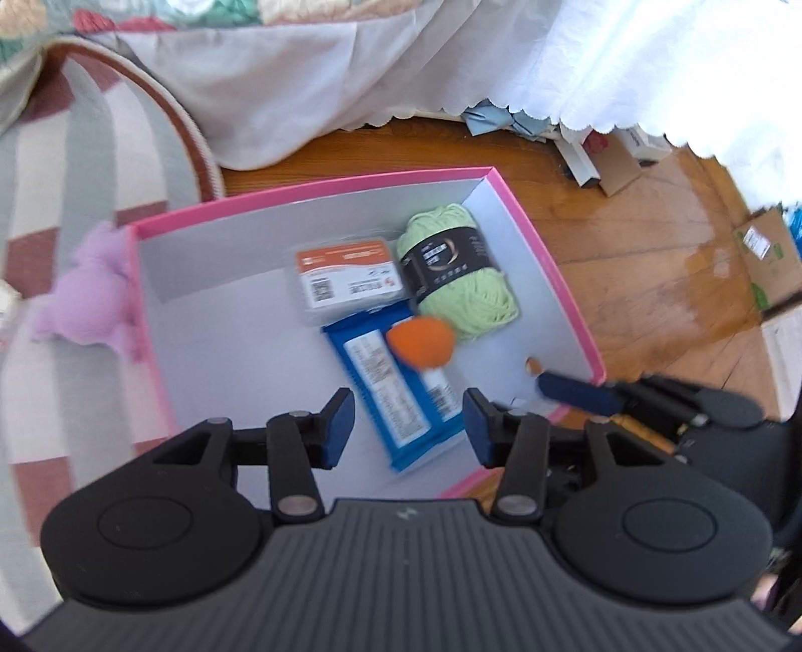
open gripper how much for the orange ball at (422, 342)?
about 4.6 centimetres

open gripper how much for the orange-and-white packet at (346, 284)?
about 5.7 centimetres

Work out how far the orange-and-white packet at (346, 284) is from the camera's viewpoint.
about 28.8 centimetres

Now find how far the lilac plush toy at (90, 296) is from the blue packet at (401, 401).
about 25.1 centimetres

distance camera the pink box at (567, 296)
about 28.0 centimetres

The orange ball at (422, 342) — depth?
about 28.1 centimetres

